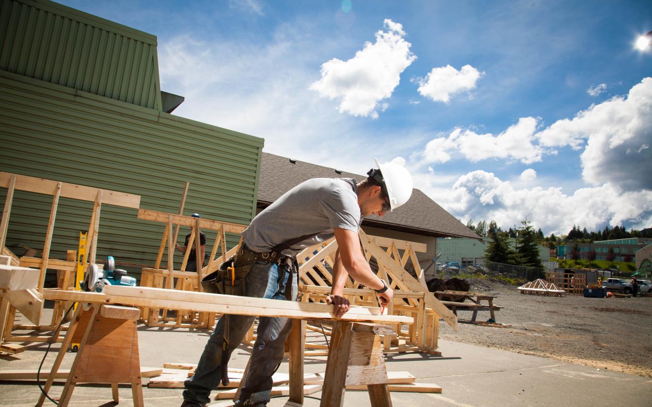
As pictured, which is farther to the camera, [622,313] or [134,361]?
[622,313]

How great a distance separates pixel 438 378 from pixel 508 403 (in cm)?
99

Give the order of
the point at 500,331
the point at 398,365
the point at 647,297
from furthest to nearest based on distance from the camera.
1. the point at 647,297
2. the point at 500,331
3. the point at 398,365

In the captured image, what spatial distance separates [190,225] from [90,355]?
526 cm

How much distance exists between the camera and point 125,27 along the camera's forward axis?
1147 cm

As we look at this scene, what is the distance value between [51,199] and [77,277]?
21.7 ft

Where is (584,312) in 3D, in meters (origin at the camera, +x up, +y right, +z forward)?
(-4.99, 11.77, 18.08)

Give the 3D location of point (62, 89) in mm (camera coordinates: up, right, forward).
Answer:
(2969, -6848, 10312)

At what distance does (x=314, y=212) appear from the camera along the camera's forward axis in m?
2.62

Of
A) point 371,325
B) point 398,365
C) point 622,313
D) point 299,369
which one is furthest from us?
point 622,313

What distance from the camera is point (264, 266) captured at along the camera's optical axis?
2.74 metres

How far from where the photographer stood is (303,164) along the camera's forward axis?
19.1 m

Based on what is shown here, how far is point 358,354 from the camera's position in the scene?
2.38 m

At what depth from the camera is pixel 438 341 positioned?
836 centimetres

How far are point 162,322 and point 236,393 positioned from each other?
15.4ft

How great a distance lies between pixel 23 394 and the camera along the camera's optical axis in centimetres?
306

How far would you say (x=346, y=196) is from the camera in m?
2.49

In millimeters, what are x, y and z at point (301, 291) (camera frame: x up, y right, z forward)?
(-1339, -372, 6008)

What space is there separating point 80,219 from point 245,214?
4362 mm

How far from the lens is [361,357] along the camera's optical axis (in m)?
2.39

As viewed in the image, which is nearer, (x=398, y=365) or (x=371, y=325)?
(x=371, y=325)

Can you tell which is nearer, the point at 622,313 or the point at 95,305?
the point at 95,305

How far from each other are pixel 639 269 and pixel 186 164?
6408 cm
